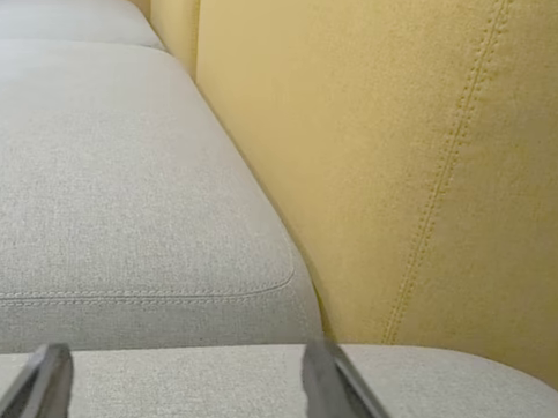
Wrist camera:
Looking through the camera, the spot at pixel x=24, y=45 is about 1.18 m away.
The depth of the spot at pixel x=250, y=101 is 0.88 m.
The distance from the camera to the spot at pixel x=41, y=284 is 0.43 m.
The spot at pixel x=15, y=269 is at a depth of 0.43 m.
Given the spot at pixel x=347, y=389 and the spot at pixel x=545, y=60, the farther one from the lens is the spot at pixel x=545, y=60.
